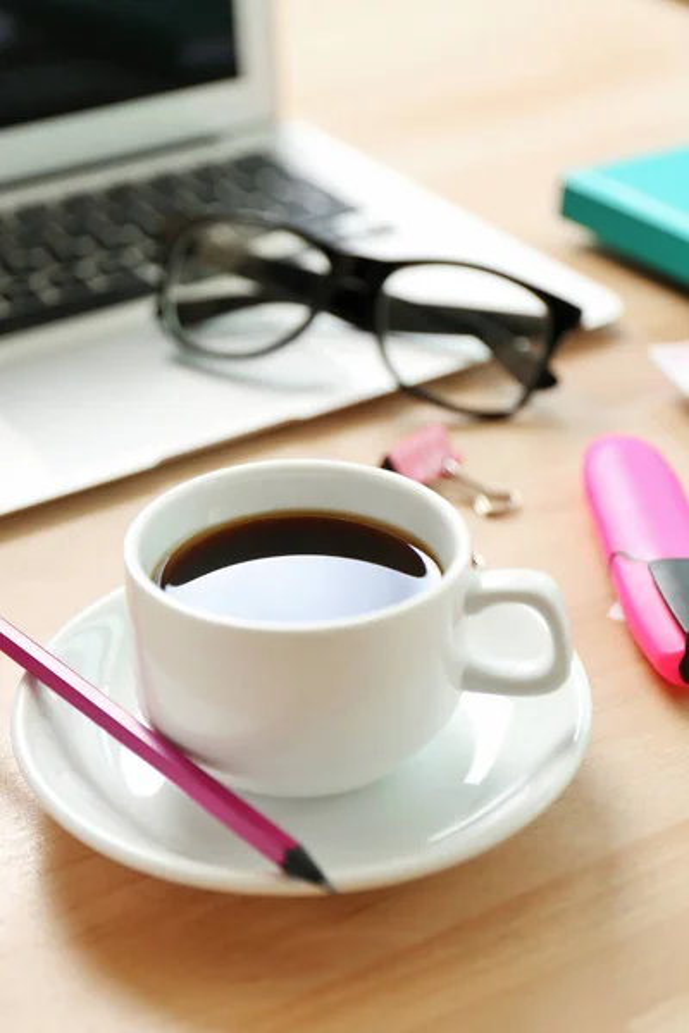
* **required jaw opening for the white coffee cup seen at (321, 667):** 10.0 cm
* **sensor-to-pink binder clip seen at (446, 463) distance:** 63.2 cm
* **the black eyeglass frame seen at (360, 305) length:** 13.9 cm
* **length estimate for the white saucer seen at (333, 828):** 13.0 cm
